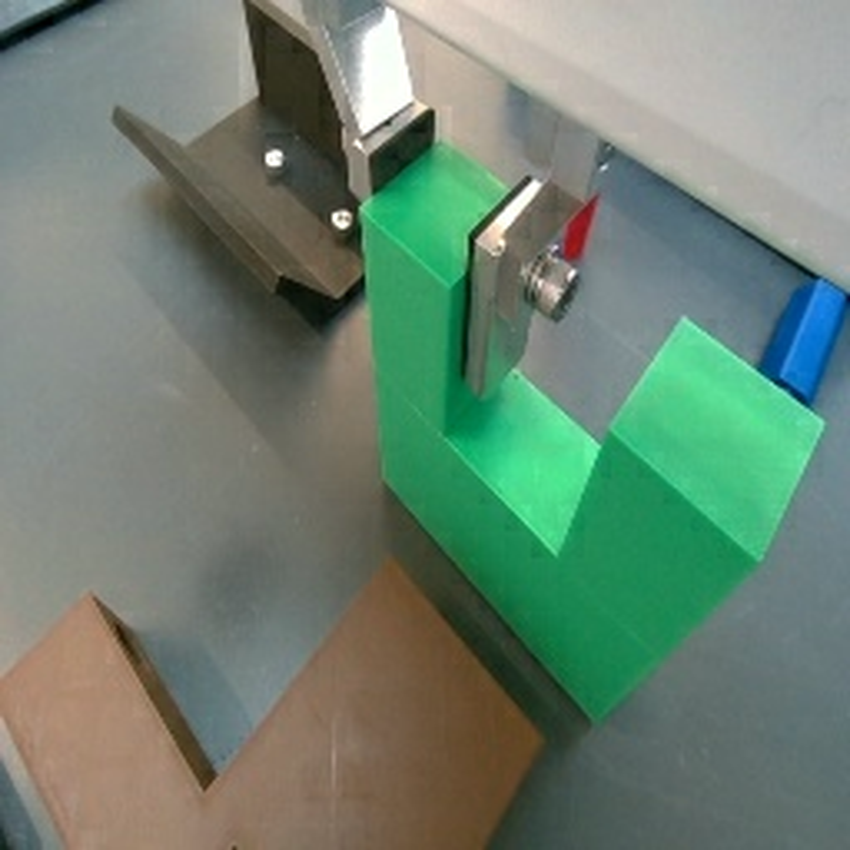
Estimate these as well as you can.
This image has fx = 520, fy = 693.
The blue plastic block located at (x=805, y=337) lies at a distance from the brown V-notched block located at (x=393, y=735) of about eight inches.
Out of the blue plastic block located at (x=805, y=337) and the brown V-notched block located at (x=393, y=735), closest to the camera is the brown V-notched block.
